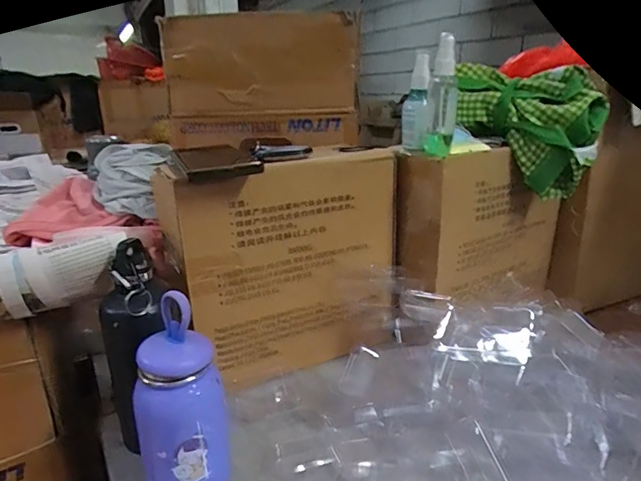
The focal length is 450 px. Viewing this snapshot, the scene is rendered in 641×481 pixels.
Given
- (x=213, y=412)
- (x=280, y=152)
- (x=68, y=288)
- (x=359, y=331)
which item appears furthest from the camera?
(x=359, y=331)

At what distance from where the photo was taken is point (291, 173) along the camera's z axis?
0.512 metres

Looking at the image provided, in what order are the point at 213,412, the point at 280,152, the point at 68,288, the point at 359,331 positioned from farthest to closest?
1. the point at 359,331
2. the point at 280,152
3. the point at 68,288
4. the point at 213,412

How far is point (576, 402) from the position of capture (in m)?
0.433

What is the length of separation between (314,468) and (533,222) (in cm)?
48.2

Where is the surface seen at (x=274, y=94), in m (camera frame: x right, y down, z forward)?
(-0.082, -0.258, 0.796)

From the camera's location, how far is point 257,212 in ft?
1.693

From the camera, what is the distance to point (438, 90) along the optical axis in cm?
54.9

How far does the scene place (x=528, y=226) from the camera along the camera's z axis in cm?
67.6

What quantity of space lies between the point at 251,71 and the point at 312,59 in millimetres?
108

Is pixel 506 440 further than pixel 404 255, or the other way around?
pixel 404 255

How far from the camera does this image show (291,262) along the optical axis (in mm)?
555

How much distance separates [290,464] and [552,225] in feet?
1.763

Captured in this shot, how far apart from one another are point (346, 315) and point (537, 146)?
33.5 centimetres

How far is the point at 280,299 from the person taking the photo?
1.846 ft

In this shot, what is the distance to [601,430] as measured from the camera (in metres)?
0.416

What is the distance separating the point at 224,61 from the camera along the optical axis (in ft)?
2.379

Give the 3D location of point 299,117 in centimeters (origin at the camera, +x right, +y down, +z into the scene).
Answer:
(-3.5, -20.5, 74.9)

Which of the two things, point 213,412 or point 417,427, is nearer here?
point 213,412

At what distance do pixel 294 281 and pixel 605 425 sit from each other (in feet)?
1.165

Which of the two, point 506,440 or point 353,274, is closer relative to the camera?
point 506,440

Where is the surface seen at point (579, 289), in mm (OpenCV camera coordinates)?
(427, 81, 741)

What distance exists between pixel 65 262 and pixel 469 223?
18.64 inches
